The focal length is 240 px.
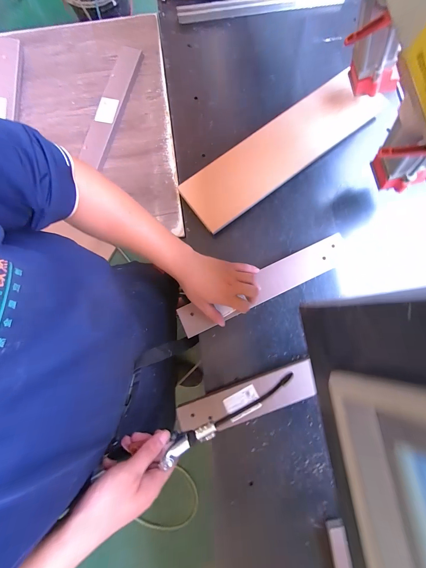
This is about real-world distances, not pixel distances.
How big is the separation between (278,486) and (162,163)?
67.2 centimetres

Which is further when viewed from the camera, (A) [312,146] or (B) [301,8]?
(B) [301,8]

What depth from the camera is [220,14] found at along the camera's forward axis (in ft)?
1.781

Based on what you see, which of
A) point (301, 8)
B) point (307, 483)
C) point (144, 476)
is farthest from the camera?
point (301, 8)

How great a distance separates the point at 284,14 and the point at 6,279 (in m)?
0.839

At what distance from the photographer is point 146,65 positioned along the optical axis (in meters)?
0.537

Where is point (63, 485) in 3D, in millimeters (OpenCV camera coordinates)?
(-139, 187, 266)

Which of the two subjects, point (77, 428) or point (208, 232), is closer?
point (77, 428)

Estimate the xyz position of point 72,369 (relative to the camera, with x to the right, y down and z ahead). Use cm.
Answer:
(-13.1, 7.7, 25.3)

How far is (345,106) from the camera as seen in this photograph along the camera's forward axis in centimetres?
47.2

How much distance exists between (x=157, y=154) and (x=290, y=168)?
29.5 centimetres

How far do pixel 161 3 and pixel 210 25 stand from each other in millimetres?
136

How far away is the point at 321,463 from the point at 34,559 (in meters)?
0.417

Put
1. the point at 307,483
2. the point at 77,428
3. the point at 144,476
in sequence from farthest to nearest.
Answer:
1. the point at 307,483
2. the point at 144,476
3. the point at 77,428

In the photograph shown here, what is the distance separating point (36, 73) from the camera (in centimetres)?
56.3

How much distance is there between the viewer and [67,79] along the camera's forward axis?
0.560 m

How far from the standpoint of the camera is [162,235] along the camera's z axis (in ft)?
1.214

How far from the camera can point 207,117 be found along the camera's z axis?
1.730 feet

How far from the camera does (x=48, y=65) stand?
564 millimetres

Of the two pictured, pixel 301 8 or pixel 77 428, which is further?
pixel 301 8

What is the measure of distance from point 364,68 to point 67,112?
63.2cm

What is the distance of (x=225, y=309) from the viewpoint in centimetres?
47.5

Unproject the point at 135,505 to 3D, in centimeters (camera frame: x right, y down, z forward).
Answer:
(-8.4, 24.3, 31.1)
